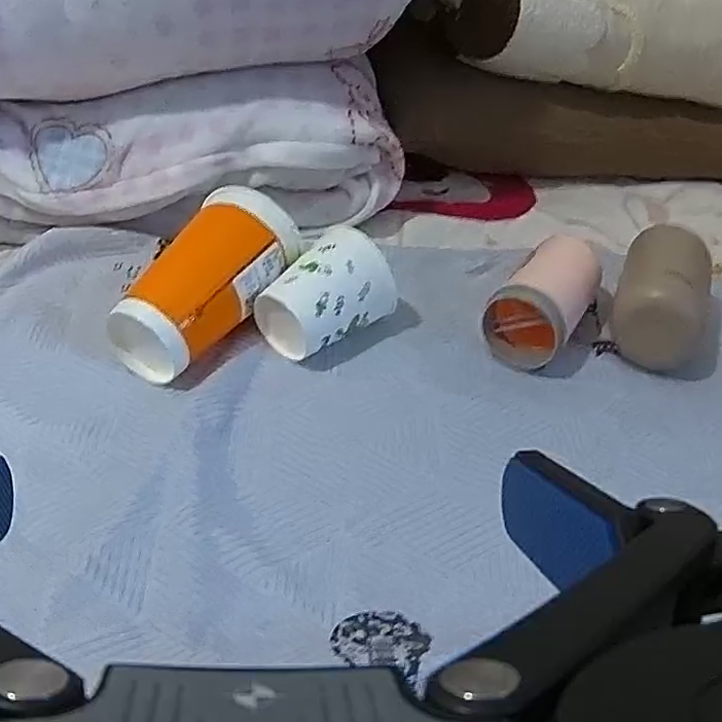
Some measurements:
Suppose this photo were printed on window glass so it reads correctly from indoors. Seen from outdoors, is the small white patterned cup at <328, 308> to the left or right of the tan cup at <662, 297>? Right.
If columns are counted from the image's left edge, is the orange cup at <205, 287>'s column number minus the small white patterned cup at <328, 308>'s negative or positive? Negative.
Tapping the pink cup at <539, 308> on its right edge sends it which way, away from the centre or toward the centre of the image? Toward the centre.
